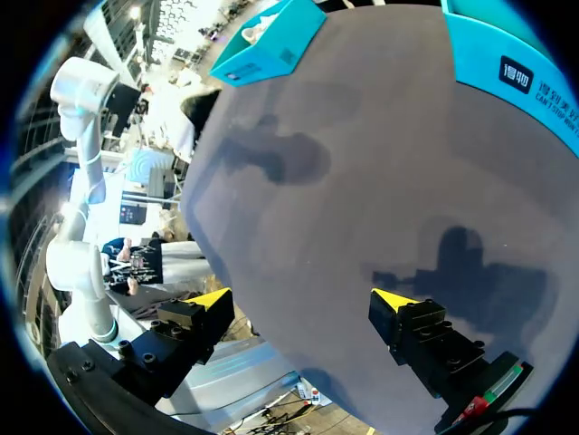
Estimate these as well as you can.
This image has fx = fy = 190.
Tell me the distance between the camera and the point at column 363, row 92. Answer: 27.9 cm
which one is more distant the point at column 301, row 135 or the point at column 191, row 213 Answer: the point at column 191, row 213
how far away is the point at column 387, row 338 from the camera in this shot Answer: 7.9 cm
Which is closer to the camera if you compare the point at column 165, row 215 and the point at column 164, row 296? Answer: the point at column 164, row 296
